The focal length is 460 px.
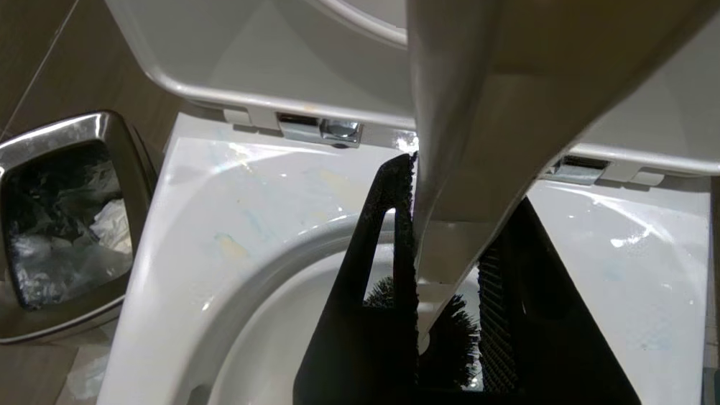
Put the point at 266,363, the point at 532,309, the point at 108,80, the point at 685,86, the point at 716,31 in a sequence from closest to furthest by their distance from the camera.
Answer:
1. the point at 532,309
2. the point at 716,31
3. the point at 685,86
4. the point at 266,363
5. the point at 108,80

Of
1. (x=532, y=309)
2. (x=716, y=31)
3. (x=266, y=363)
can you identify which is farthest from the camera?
(x=266, y=363)

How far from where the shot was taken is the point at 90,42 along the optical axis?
2.080 ft

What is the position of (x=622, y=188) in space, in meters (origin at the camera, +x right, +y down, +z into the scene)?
(0.190, -0.010, 0.318)

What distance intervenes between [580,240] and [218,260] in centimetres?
25.2

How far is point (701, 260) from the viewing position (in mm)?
299

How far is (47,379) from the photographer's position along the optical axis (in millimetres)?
680

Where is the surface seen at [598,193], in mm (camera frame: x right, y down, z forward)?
(172, -6, 319)

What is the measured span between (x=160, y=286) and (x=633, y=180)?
1.097ft

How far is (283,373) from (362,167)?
0.20 metres

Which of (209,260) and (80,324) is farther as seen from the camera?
(80,324)

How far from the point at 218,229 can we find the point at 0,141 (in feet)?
1.25

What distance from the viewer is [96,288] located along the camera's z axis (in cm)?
46.1

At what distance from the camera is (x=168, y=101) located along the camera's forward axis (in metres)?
0.82

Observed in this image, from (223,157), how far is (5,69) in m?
0.36

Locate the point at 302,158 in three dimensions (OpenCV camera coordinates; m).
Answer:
(-0.042, -0.033, 0.347)

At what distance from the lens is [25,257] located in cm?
49.2

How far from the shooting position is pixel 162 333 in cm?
31.6

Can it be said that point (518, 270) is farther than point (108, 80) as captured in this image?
No

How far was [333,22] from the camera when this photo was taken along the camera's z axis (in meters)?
0.24

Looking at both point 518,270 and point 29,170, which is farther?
point 29,170

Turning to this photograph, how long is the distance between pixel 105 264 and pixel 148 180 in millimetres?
111

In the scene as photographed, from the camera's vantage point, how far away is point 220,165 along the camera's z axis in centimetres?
35.0
